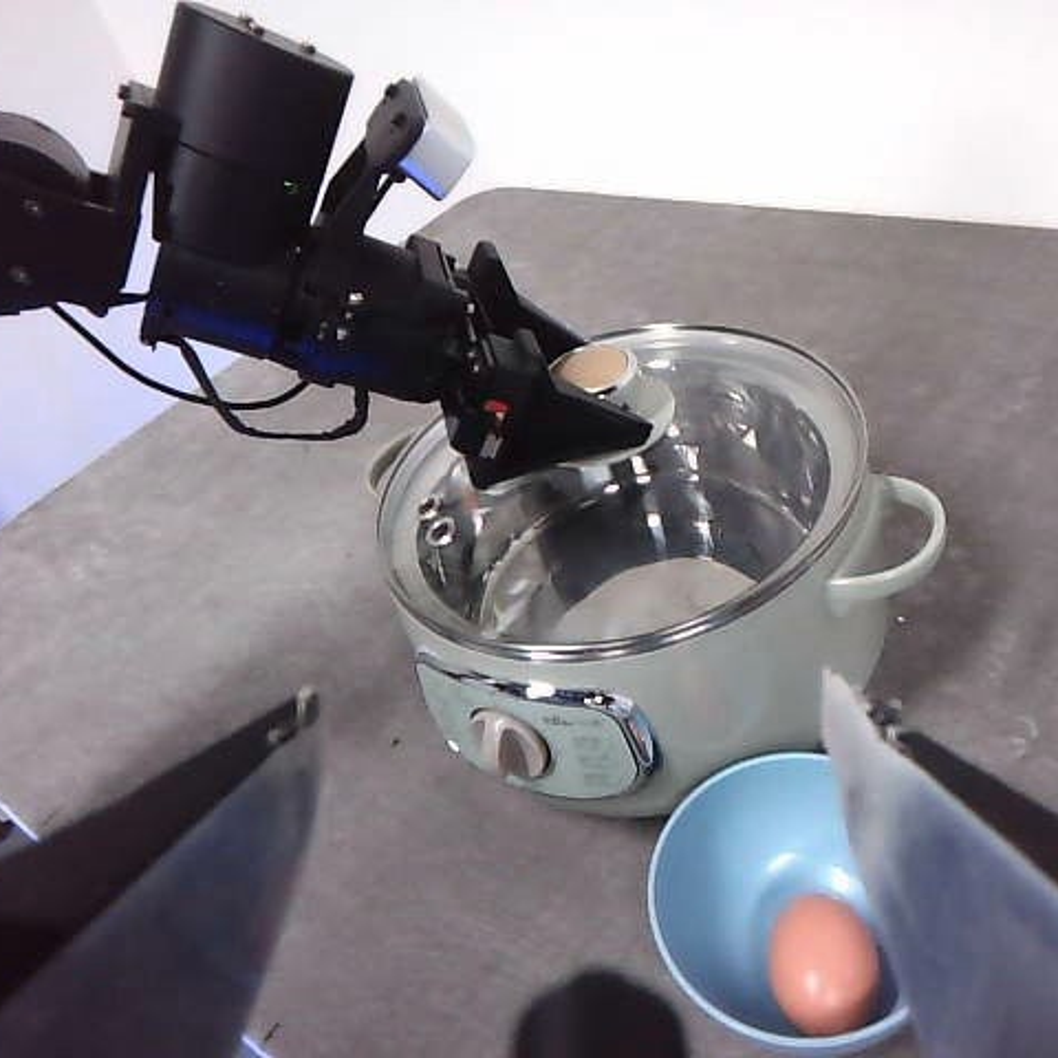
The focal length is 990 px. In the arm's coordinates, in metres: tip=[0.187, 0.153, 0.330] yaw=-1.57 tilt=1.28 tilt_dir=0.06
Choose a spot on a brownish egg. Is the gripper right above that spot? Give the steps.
Brownish egg: pixel (823, 966)
Spot straight below the gripper: below the picture
Offset right in the picture ≈ 0.041 m
Offset up in the picture ≈ 0.104 m
Picture right, in the arm's axes = (cos(yaw), sin(yaw)) = (cos(-1.57), sin(-1.57)) = (0.001, -1.000)
Picture up, in the arm's axes = (-sin(yaw), cos(yaw)) = (1.000, 0.001)
Move = offset right × picture right + offset up × picture up = 0.041 × (0.001, -1.000) + 0.104 × (1.000, 0.001) = (0.104, -0.041) m
Goal = tip + move = (0.187, 0.153) + (0.104, -0.041) = (0.291, 0.112) m
Distance to move = √(0.104² + (-0.041)²) = 0.112 m
Lined up (within 0.02 m)? 0.112 ≥ 0.02, so no
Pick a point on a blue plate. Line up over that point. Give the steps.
Blue plate: pixel (710, 880)
Spot straight below the gripper: below the picture
Offset right in the picture ≈ 0.002 m
Offset up in the picture ≈ 0.150 m
Picture right, in the arm's axes = (cos(yaw), sin(yaw)) = (cos(-1.57), sin(-1.57)) = (0.001, -1.000)
Picture up, in the arm's axes = (-sin(yaw), cos(yaw)) = (1.000, 0.001)
Move = offset right × picture right + offset up × picture up = 0.002 × (0.001, -1.000) + 0.150 × (1.000, 0.001) = (0.150, -0.002) m
Goal = tip + move = (0.187, 0.153) + (0.150, -0.002) = (0.337, 0.151) m
Distance to move = √(0.150² + (-0.002)²) = 0.150 m
Lined up to begin with (within 0.02 m)? 0.150 ≥ 0.02, so no
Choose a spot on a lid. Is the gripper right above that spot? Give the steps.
Lid: pixel (735, 474)
Spot straight below the gripper: below the picture
Offset right in the picture ≈ 0.042 m
Offset up in the picture ≈ 0.346 m
Picture right, in the arm's axes = (cos(yaw), sin(yaw)) = (cos(-1.57), sin(-1.57)) = (0.001, -1.000)
Picture up, in the arm's axes = (-sin(yaw), cos(yaw)) = (1.000, 0.001)
Move = offset right × picture right + offset up × picture up = 0.042 × (0.001, -1.000) + 0.346 × (1.000, 0.001) = (0.346, -0.042) m
Goal = tip + move = (0.187, 0.153) + (0.346, -0.042) = (0.533, 0.111) m
Distance to move = √(0.346² + (-0.042)²) = 0.349 m
Lined up (within 0.02 m)? 0.349 ≥ 0.02, so no
